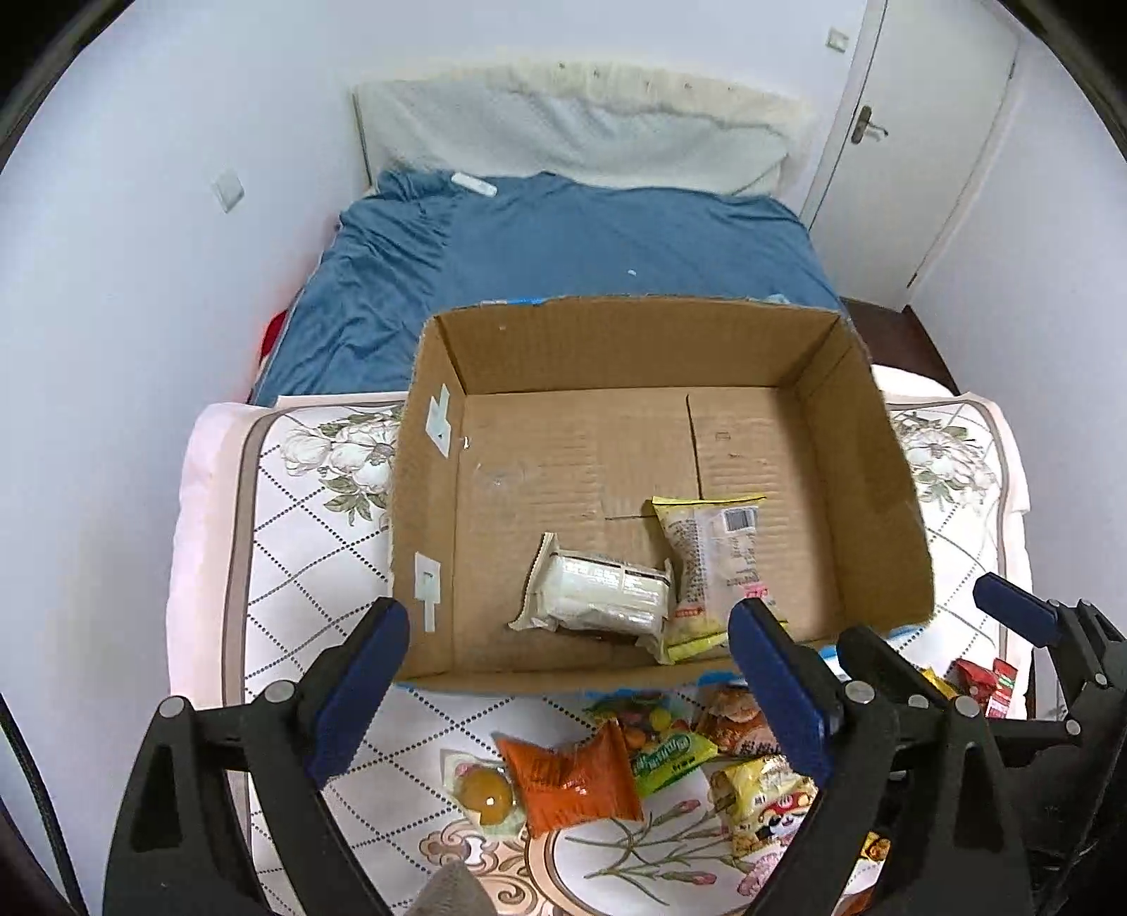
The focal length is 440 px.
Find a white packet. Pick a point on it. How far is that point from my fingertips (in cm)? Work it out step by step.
Where the fingertips would meet: pixel (565, 590), depth ≈ 13.1 cm
White packet: pixel (599, 596), depth ≈ 28.2 cm
Ahead = object depth − fingertip depth = 28.2 − 13.1 = 15.1 cm
Right of the fingertips ≈ 2.3 cm
Down from the fingertips ≈ 4.5 cm
Total distance = √(ahead² + right² + down²) = √(15.1² + 2.3² + 4.5²) = 15.9 cm
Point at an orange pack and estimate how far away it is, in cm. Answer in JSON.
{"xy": [575, 779], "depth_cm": 23.4}
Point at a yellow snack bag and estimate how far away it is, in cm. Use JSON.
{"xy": [763, 796], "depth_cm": 22.3}
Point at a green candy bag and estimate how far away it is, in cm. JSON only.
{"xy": [654, 739], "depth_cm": 25.5}
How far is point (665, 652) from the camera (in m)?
0.27
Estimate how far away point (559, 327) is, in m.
0.32
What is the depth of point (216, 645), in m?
0.26
